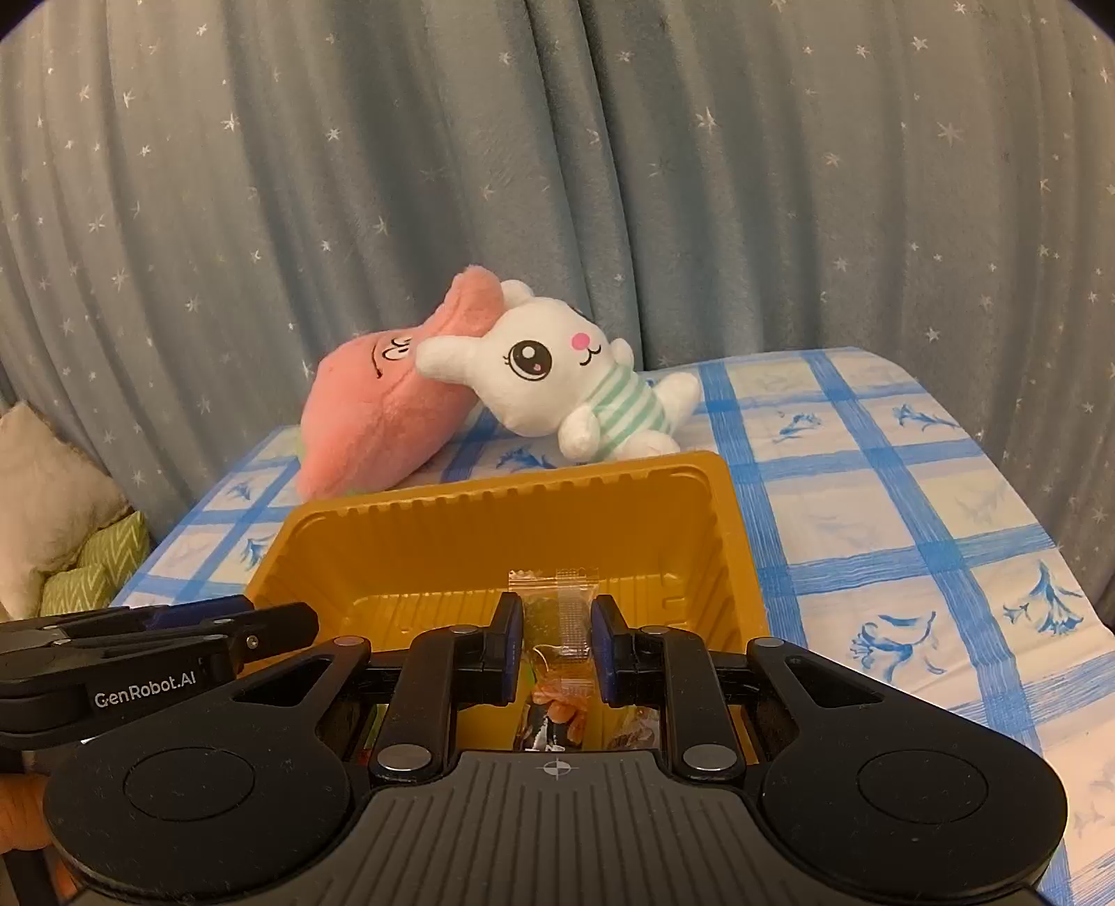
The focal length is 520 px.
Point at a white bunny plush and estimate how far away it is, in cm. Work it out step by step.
Position in the image: (548, 372)
Endpoints: (483, 335), (678, 445)
Apparent span = sqrt((678 - 483)^2 + (445 - 335)^2) = 224 px
Physical span ≈ 14.7 cm
Depth = focal length * physical span / apparent span = 520 * 14.7 / 224 = 34.1 cm
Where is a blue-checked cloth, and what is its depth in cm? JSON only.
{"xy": [900, 558], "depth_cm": 25.7}
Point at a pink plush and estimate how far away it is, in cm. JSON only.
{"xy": [373, 419], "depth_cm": 37.8}
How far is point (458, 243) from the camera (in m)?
0.61
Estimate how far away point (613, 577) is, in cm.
29.4
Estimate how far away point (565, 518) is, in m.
0.28
